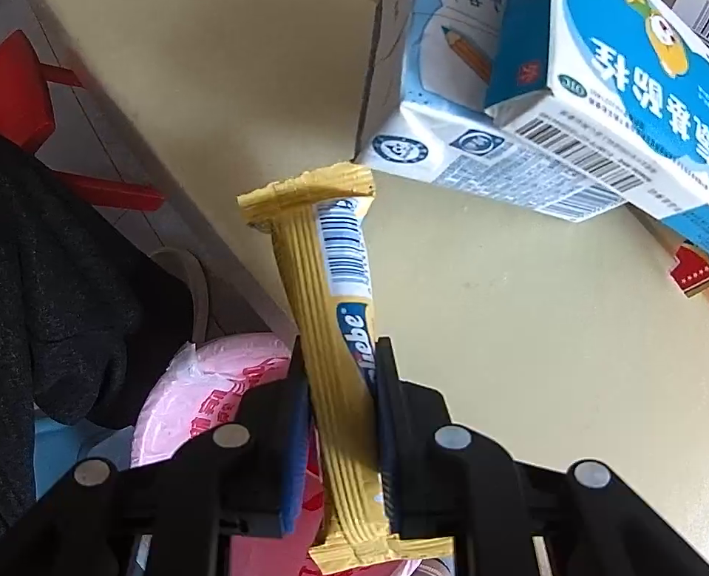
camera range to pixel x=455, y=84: 9.0 centimetres
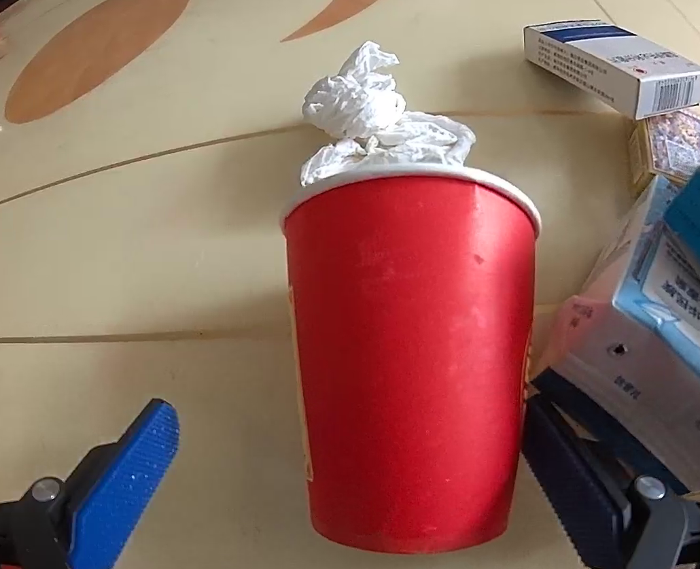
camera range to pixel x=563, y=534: 11.3 centimetres
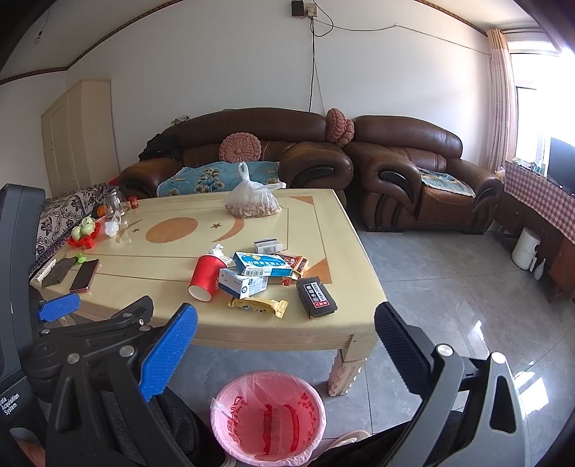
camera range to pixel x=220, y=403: 40.3 centimetres
